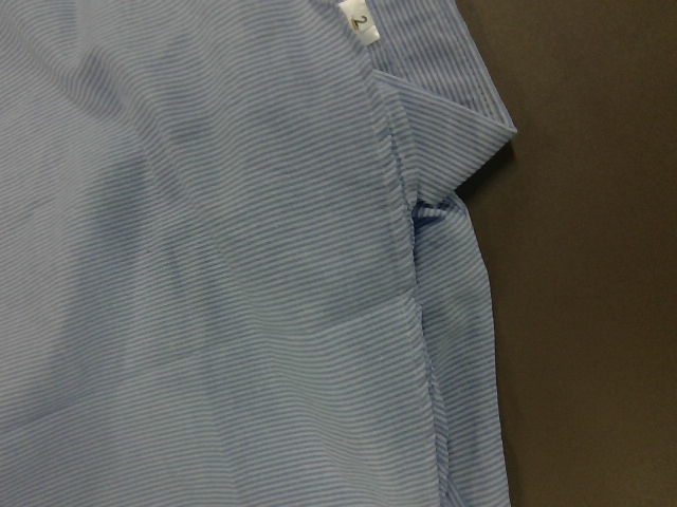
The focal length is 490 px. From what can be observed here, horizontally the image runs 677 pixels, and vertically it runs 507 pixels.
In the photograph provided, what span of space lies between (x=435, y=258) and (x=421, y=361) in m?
0.05

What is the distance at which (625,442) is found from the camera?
0.667ft

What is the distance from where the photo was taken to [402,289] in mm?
202

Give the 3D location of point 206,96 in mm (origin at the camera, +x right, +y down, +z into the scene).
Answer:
(-59, -69, 217)

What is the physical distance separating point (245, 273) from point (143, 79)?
0.345 ft

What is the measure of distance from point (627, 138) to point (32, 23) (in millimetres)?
306

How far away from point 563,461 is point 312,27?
0.21 m

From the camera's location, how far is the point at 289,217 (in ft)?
0.67

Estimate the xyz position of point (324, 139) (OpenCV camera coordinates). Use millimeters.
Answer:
(-6, -46, 199)

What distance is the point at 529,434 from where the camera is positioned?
21.3cm

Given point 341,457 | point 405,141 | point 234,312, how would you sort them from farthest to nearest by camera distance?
point 234,312 → point 341,457 → point 405,141

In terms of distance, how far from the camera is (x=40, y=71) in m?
0.27

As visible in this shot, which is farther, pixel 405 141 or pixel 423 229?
pixel 423 229

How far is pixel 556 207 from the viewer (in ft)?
0.70

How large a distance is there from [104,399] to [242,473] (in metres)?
0.08

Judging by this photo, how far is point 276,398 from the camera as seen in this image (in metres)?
0.23

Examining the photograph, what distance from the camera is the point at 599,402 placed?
20.7 cm

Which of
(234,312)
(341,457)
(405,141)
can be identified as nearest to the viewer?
(405,141)

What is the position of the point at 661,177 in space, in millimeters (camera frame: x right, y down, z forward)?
(134, -31, 203)

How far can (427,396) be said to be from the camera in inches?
7.91

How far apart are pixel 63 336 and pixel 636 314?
27.4cm

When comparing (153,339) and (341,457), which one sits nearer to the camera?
(341,457)

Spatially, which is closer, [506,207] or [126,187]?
[506,207]
